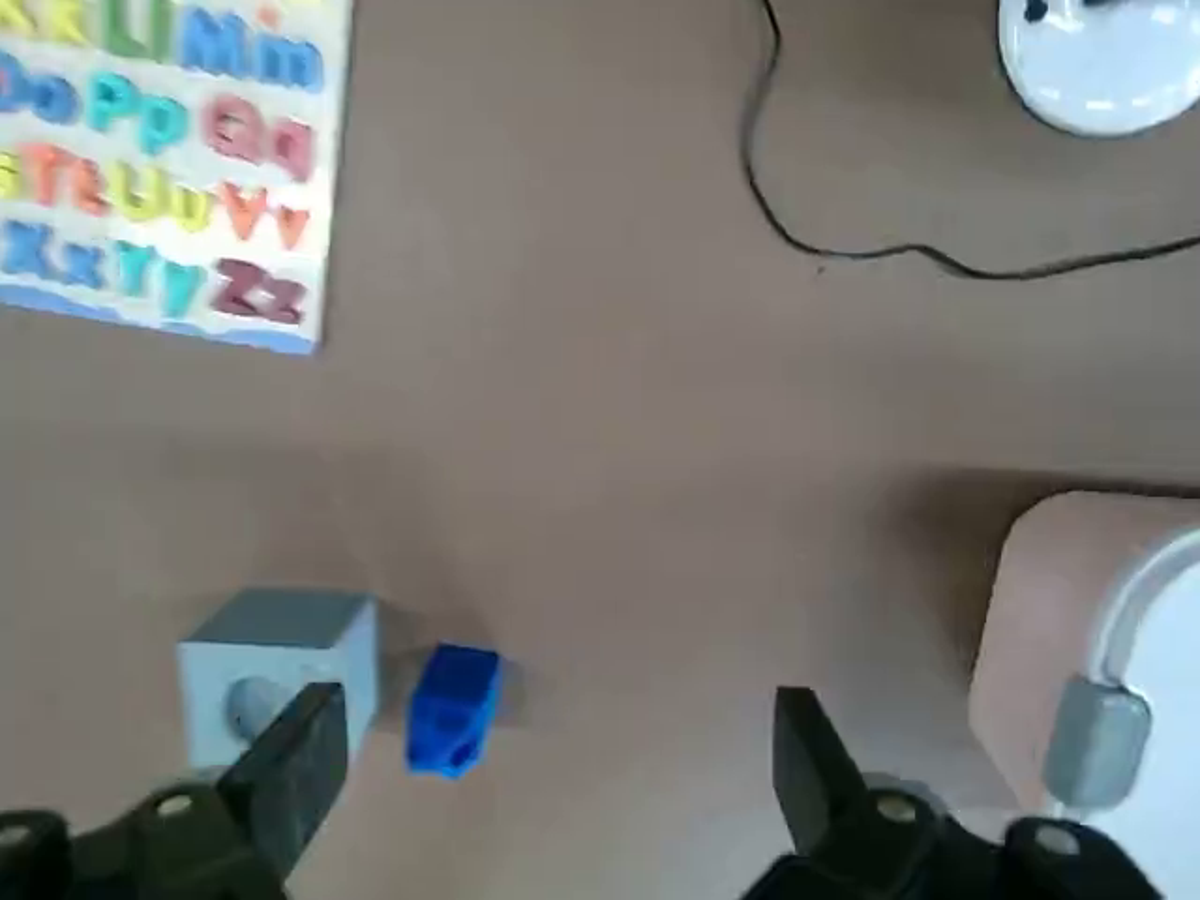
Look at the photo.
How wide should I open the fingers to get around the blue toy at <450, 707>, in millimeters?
Roughly 55 mm.
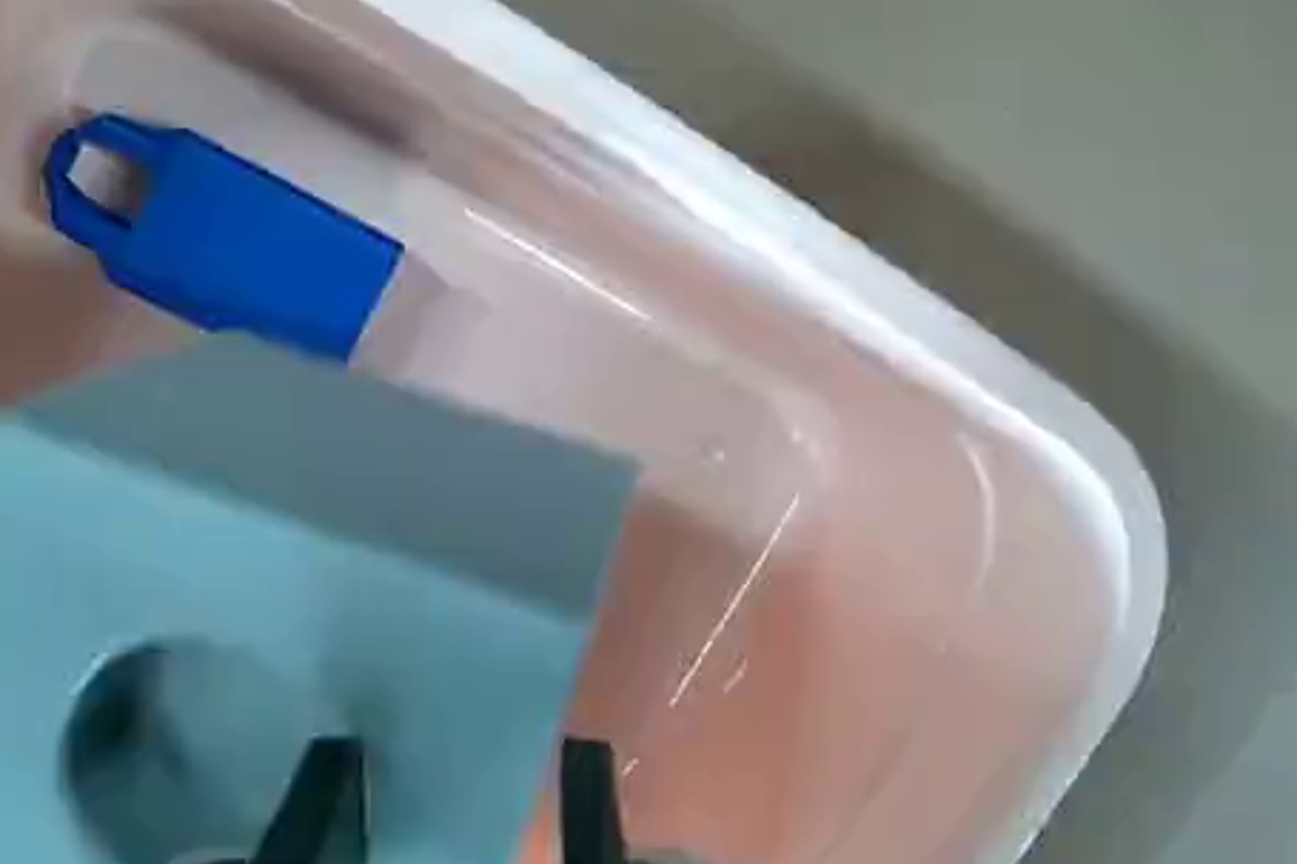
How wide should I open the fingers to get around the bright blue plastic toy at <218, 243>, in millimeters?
Roughly 49 mm.
